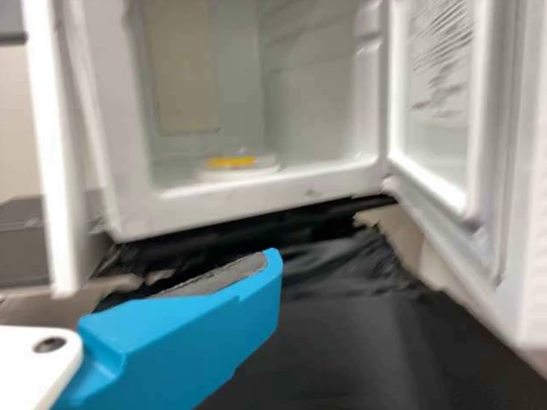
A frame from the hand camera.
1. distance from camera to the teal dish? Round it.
This photo doesn't show any teal dish.
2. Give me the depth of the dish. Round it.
38 centimetres.
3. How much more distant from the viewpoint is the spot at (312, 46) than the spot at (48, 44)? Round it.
17 centimetres.
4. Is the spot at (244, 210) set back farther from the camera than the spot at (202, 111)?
No.
